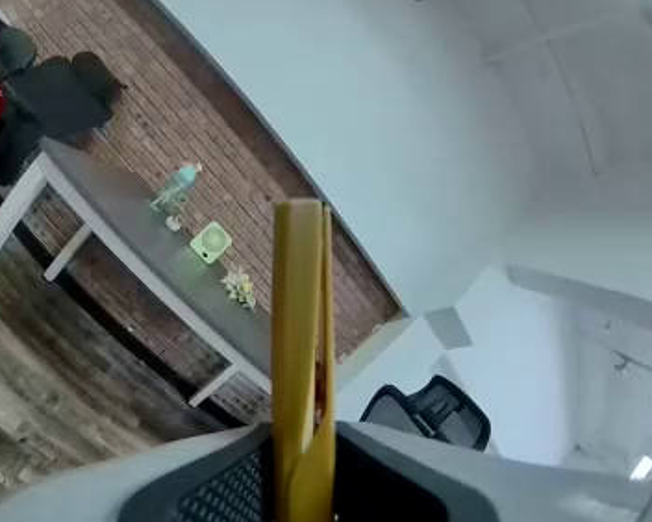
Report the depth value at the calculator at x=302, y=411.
0.08 m

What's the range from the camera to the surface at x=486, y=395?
2.20 m

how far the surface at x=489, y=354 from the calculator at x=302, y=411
2.57 m

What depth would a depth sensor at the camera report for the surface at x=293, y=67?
1.32 m

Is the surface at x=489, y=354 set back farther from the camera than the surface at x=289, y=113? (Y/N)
Y

